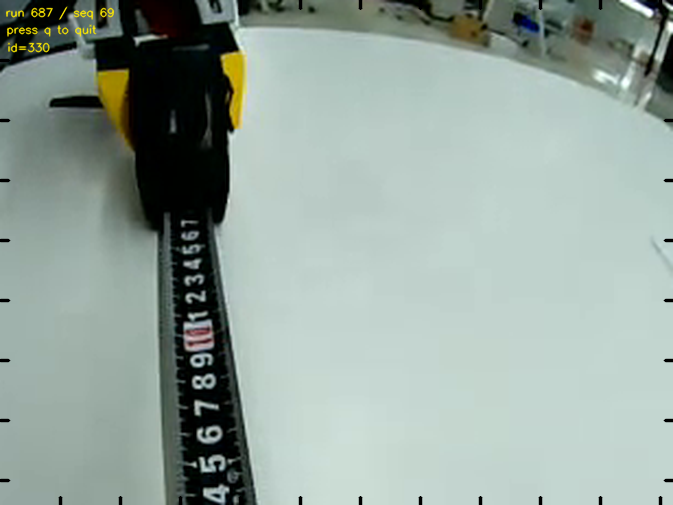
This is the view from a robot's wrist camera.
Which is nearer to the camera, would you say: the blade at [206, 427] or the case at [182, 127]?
The blade
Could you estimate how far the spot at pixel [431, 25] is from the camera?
Approximately 3918 mm
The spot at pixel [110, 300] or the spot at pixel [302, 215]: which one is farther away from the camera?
The spot at pixel [302, 215]
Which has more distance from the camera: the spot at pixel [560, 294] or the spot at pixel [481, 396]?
The spot at pixel [560, 294]
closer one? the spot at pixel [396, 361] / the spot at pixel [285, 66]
The spot at pixel [396, 361]
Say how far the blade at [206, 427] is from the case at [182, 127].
Approximately 135 mm
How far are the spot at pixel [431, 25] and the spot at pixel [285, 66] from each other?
Approximately 4124 mm
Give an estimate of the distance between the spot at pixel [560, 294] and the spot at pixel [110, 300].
Approximately 223 mm
